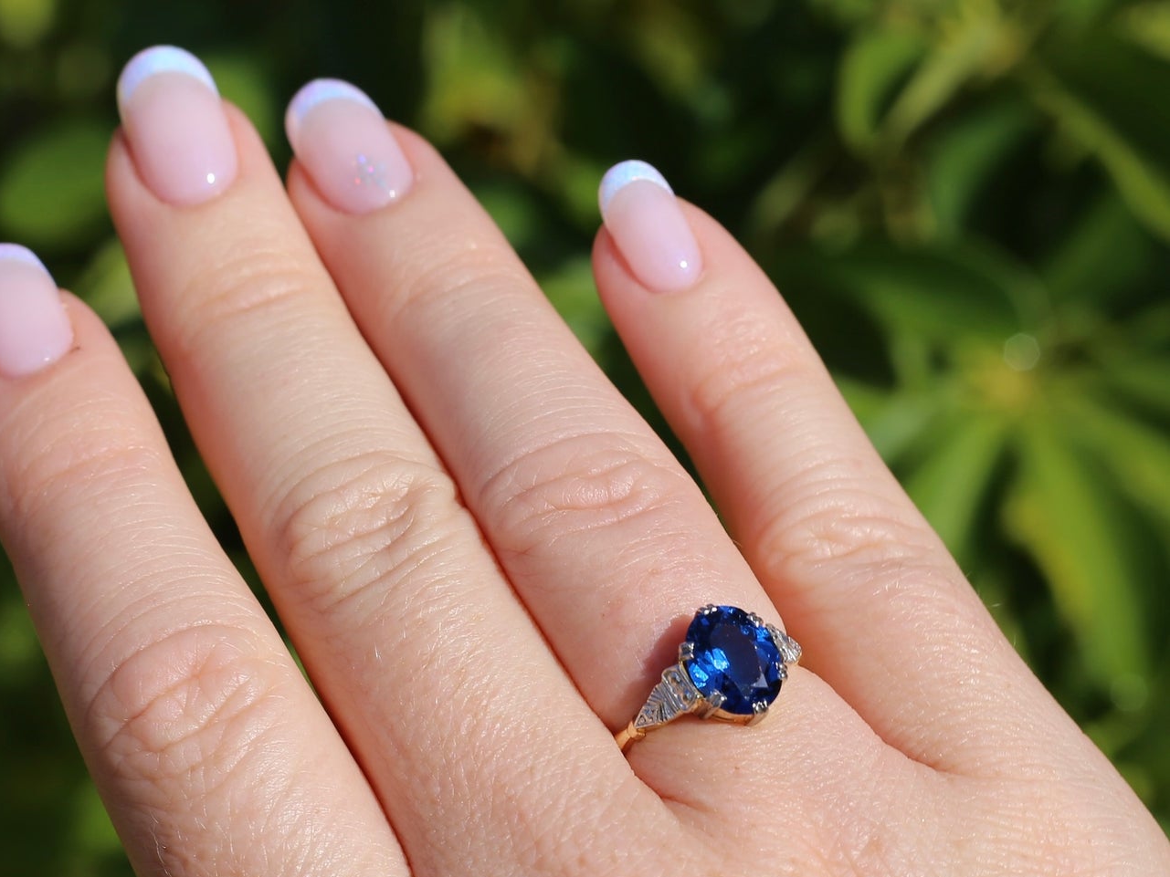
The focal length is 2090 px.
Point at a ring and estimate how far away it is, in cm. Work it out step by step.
Location: (719, 673)
Endpoints: (616, 738), (782, 631)
Span in pixels = √((782 − 616)² + (738 − 631)²) = 197 px
Actual span ≈ 1.8 cm
Distance = focal length × actual span ÷ span in pixels = 2090 × 1.8 ÷ 197 = 19.1 cm
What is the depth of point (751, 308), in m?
0.217
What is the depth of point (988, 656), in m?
0.203
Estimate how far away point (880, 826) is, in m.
0.191
